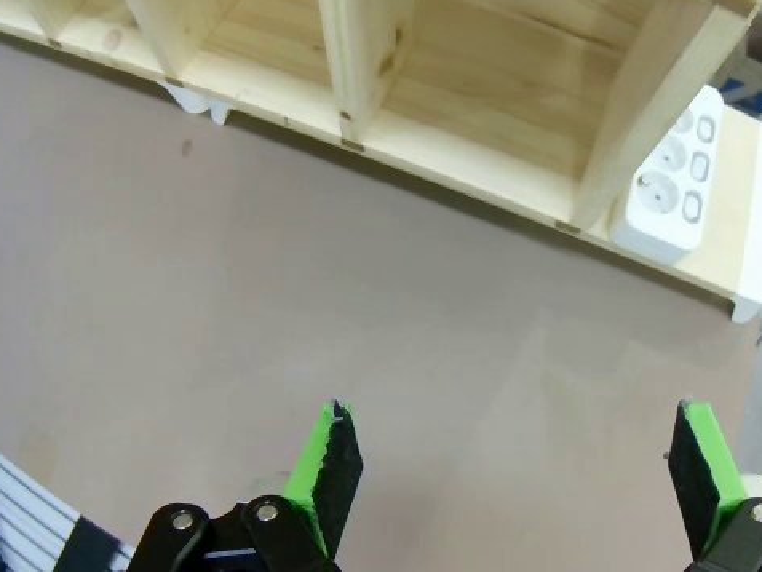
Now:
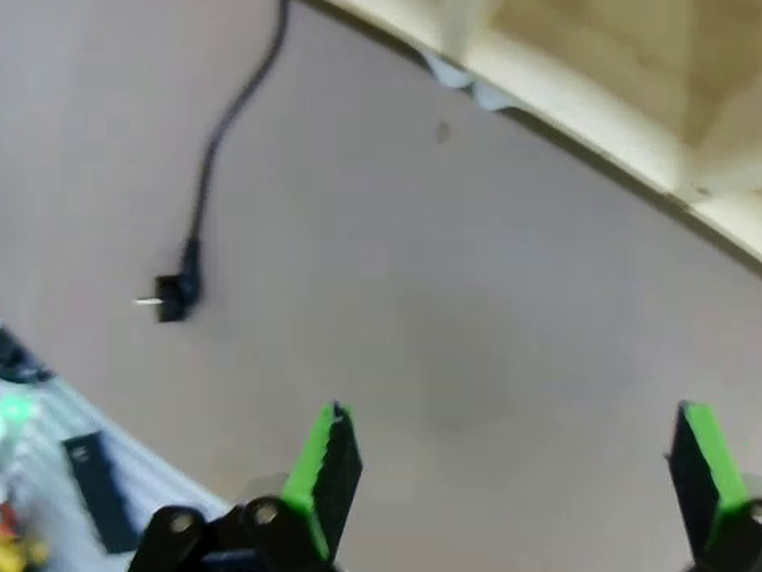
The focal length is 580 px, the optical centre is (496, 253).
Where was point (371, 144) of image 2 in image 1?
[135, 166]
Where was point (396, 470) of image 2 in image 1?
[157, 434]
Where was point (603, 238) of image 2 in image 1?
[318, 207]
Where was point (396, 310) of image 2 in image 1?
[151, 290]
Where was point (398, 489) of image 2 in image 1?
[160, 454]
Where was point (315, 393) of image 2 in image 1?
[92, 370]
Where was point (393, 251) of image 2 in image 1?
[149, 243]
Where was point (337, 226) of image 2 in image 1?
[110, 230]
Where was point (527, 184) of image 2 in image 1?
[252, 174]
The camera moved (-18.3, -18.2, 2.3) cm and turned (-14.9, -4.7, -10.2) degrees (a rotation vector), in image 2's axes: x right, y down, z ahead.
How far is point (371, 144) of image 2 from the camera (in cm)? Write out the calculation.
Match in image 1: (135, 166)
Lens distortion: too large to triangulate
Depth by eye ≈ 44.5 cm
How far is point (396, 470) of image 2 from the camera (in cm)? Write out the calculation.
Match in image 1: (157, 434)
Lens distortion: too large to triangulate
Depth by eye ≈ 43.2 cm
